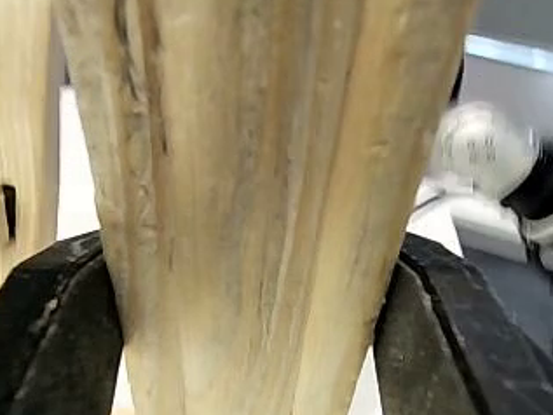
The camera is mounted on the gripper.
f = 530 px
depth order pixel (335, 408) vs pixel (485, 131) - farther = pixel (485, 131)
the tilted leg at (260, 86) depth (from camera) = 5.8 cm
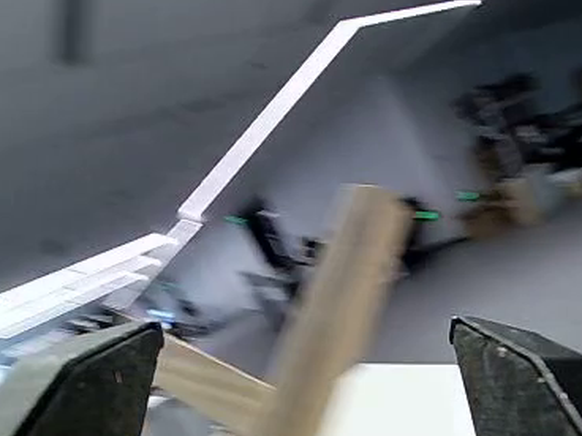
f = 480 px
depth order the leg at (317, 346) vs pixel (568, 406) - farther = the leg at (317, 346)
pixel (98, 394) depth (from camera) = 7.1 cm
